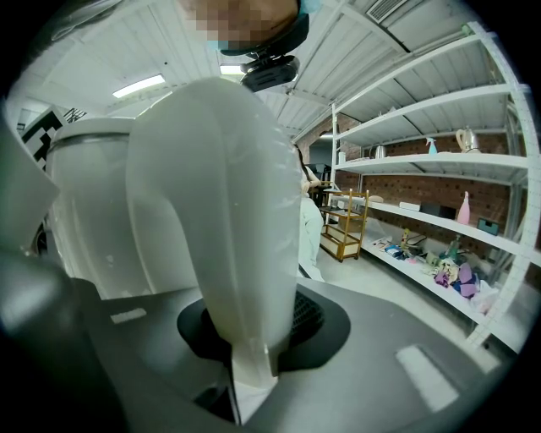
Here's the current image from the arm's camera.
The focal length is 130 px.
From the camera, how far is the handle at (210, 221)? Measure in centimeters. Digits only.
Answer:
5.4
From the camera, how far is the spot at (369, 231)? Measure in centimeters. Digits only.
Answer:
144.3
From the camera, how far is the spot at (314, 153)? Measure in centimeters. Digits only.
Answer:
244.2
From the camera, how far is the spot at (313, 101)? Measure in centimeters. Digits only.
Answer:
215.3
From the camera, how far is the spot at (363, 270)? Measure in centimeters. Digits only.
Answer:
96.7
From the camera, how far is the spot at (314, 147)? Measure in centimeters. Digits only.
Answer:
243.2
